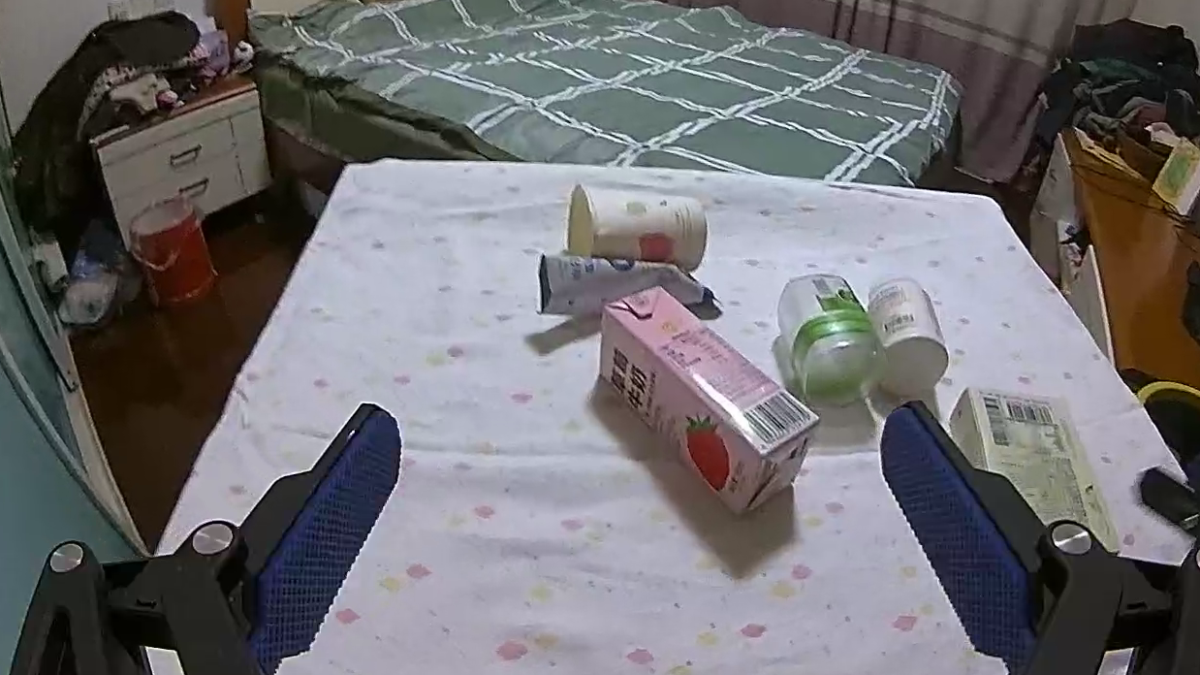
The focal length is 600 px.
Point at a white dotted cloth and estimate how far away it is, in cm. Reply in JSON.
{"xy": [560, 662], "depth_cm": 19.4}
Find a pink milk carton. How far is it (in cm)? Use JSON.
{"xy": [733, 422], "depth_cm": 25.2}
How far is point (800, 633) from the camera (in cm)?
21.0
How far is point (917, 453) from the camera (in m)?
0.09
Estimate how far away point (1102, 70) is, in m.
1.72
